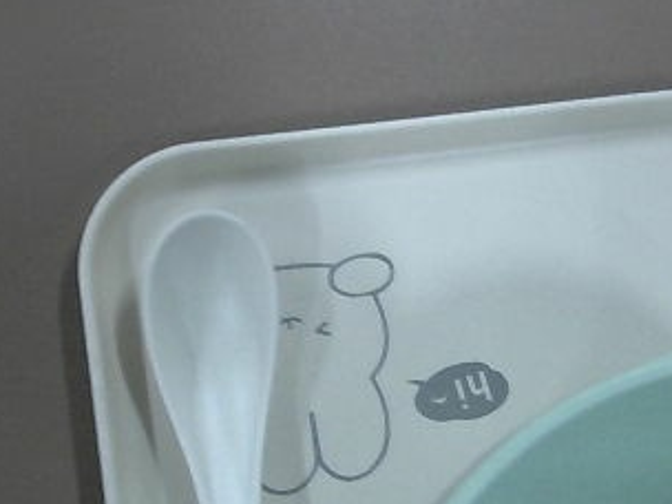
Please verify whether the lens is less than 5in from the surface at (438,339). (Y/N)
N
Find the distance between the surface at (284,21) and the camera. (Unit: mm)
304mm
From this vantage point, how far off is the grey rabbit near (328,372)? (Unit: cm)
28.9cm
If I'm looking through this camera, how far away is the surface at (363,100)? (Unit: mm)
306mm
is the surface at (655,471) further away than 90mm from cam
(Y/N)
Y
